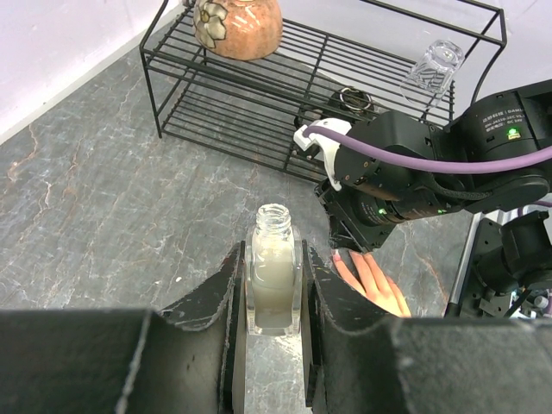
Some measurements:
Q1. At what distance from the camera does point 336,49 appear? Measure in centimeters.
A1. 63.3 cm

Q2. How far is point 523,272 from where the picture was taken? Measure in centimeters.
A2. 42.7 cm

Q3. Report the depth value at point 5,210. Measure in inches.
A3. 18.3 in

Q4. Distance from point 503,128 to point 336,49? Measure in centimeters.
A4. 46.1 cm

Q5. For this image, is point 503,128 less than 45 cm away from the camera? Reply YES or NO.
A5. YES

